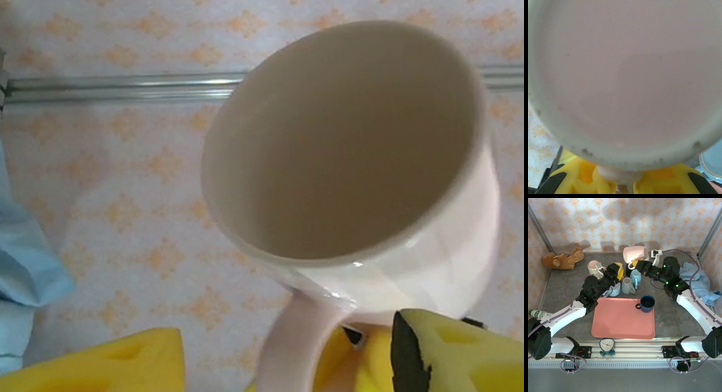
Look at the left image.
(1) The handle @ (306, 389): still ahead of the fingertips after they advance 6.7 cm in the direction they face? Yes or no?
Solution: No.
